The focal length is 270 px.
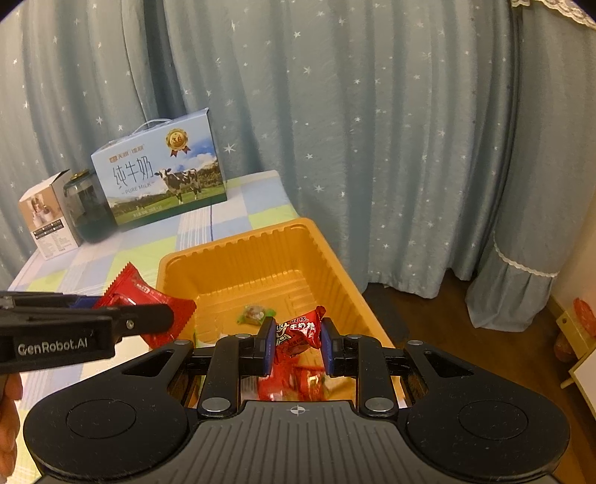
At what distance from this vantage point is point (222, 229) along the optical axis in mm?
507

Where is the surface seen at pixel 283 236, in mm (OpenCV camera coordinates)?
(-18, -29, 377)

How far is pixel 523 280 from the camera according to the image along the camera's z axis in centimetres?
85.0

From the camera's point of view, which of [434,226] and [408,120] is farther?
[434,226]

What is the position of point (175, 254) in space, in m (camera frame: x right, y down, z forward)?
(-0.164, -0.005, 0.355)

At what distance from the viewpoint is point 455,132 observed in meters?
0.775

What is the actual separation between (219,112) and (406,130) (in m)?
0.615

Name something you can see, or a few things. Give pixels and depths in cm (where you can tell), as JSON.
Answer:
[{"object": "white box", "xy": [47, 220]}, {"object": "small red candy packet", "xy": [296, 331], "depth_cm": 13.6}, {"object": "blue milk carton box", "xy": [160, 175], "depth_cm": 52.6}, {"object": "green-wrapped candy", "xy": [255, 313], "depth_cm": 32.3}, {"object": "orange plastic tray", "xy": [238, 246], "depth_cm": 36.8}]

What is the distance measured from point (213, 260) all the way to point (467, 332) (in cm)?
119.2

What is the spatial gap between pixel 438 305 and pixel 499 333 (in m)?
0.352

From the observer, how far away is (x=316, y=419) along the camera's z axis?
0.174 feet

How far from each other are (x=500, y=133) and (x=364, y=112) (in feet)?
1.894

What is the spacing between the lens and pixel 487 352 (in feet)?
3.207

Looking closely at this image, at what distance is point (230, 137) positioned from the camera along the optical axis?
71.0 cm

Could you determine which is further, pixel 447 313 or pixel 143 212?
pixel 447 313

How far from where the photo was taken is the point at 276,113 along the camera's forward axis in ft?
2.270

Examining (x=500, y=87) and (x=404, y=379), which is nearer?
(x=404, y=379)

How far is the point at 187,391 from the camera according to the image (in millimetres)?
75
